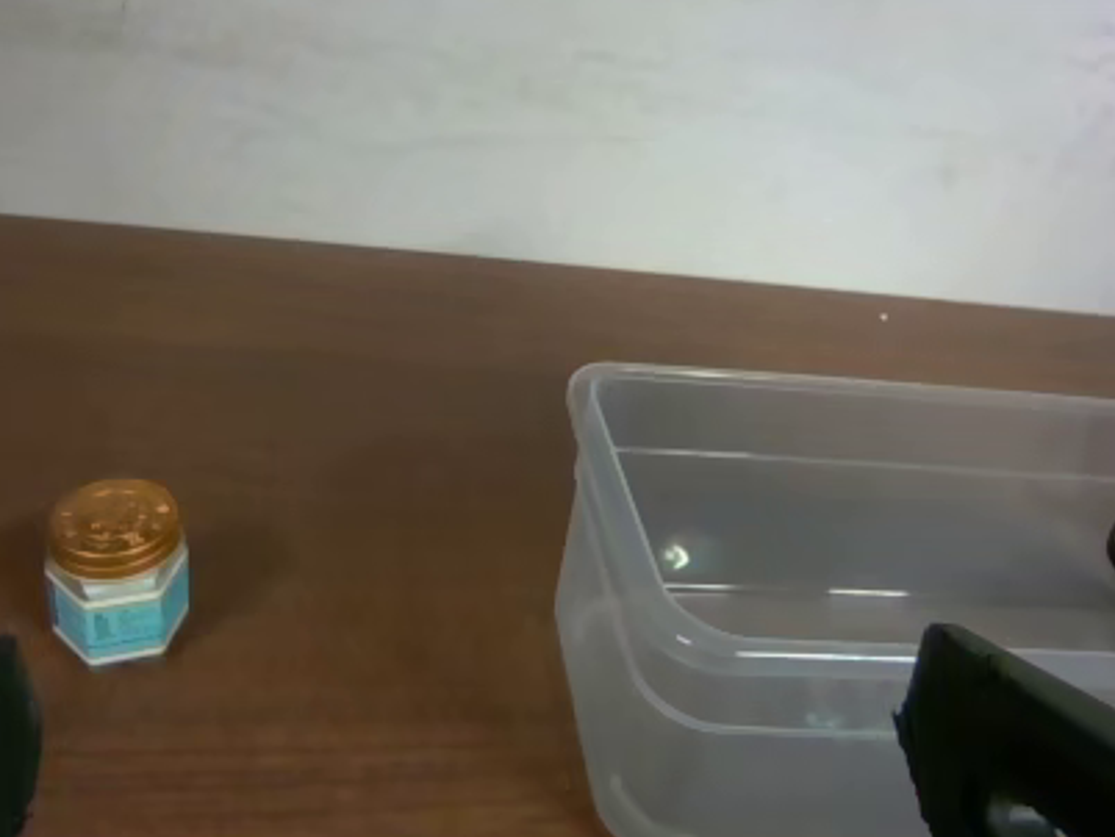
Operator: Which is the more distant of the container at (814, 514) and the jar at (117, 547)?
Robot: the container
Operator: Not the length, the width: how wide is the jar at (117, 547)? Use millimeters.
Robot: approximately 42 millimeters
